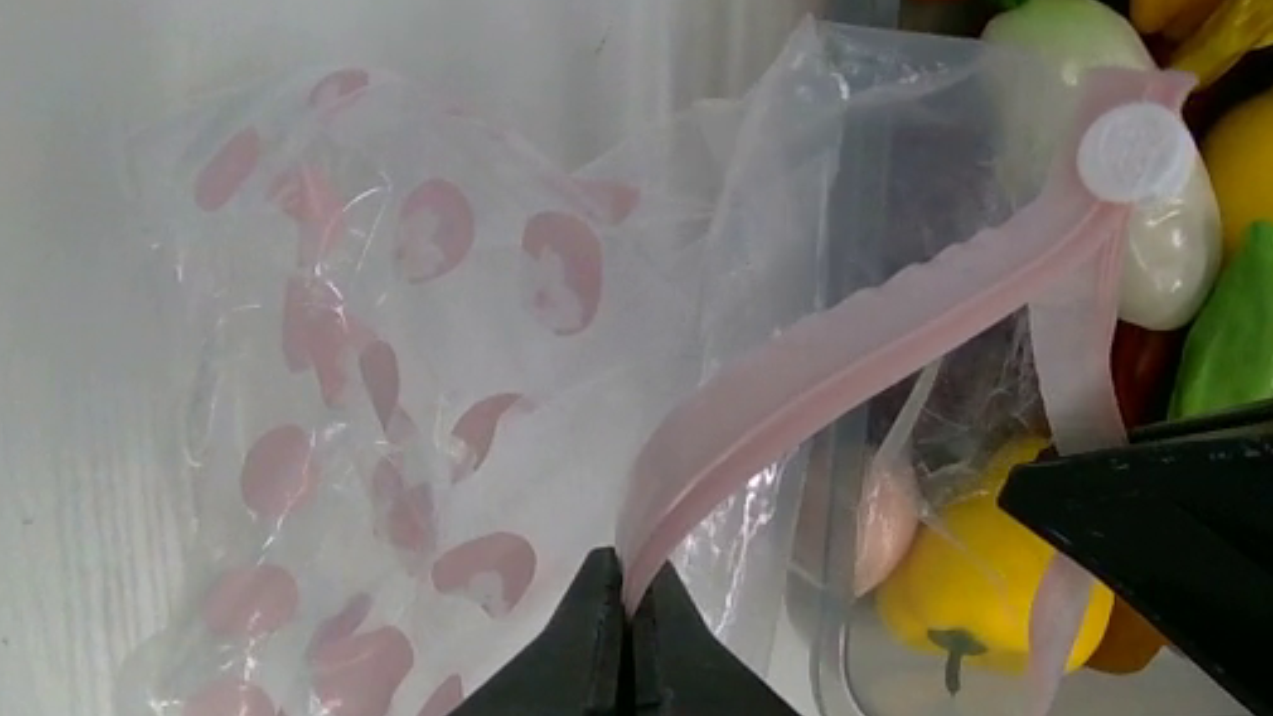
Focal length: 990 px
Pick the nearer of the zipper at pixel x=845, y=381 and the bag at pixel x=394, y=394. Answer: The closer one is the zipper.
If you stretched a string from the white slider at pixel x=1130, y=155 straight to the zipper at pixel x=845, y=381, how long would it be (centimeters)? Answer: About 6.2 cm apart.
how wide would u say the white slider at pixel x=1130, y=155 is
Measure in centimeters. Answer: Roughly 1.6 cm.
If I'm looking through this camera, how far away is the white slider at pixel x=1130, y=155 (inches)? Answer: It's about 6.0 in away.
